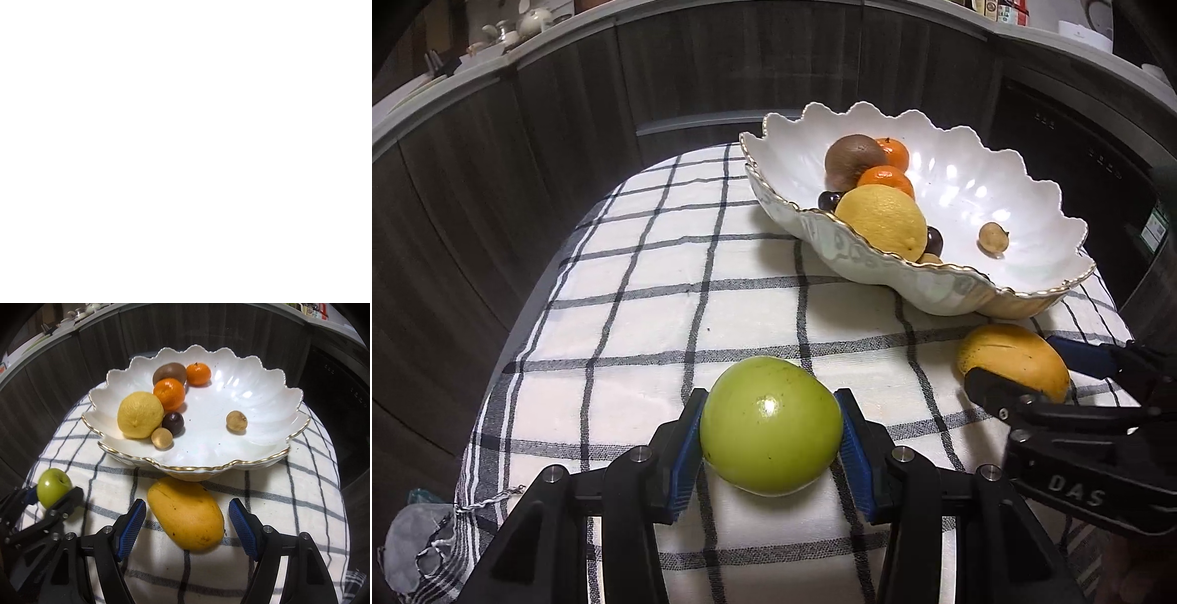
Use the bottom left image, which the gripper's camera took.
| farther one between the lemon at pixel (140,415) and the white scalloped bowl at pixel (254,400) | white scalloped bowl |
| the spot at pixel (258,554) camera distance (centimeters) | 6.0 |
| the spot at pixel (207,553) camera depth (centimeters) | 10.8 |
| more remote of the spot at pixel (273,395) and the yellow mango at pixel (186,515) | spot at pixel (273,395) |
| the spot at pixel (79,438) distance from viewpoint (centimeters) | 19.0 |
| distance camera to the spot at pixel (94,423) (centimeters) | 11.8 |
| depth of the spot at pixel (167,495) (centimeters) | 10.9 |
